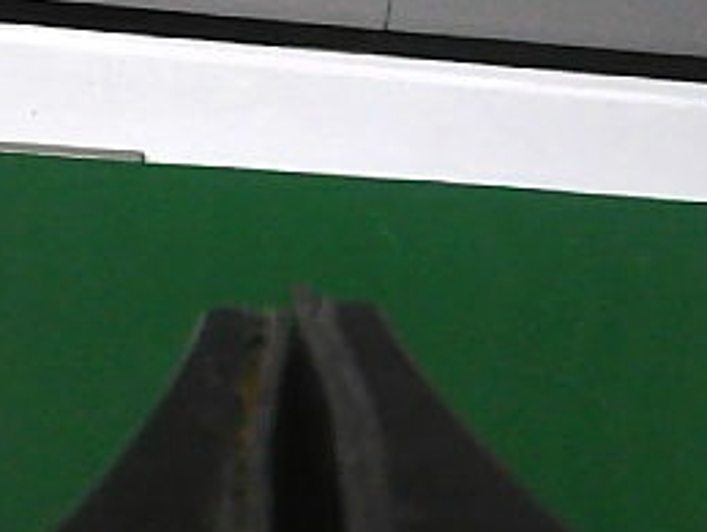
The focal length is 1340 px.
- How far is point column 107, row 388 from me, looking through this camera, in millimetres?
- 360 mm
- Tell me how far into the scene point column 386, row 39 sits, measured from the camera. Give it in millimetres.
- 624 mm
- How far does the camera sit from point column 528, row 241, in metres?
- 0.428 m
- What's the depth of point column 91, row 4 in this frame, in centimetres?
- 60.3 cm
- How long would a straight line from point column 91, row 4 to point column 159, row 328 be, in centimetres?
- 27.2 cm
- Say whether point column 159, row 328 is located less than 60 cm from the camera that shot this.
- yes
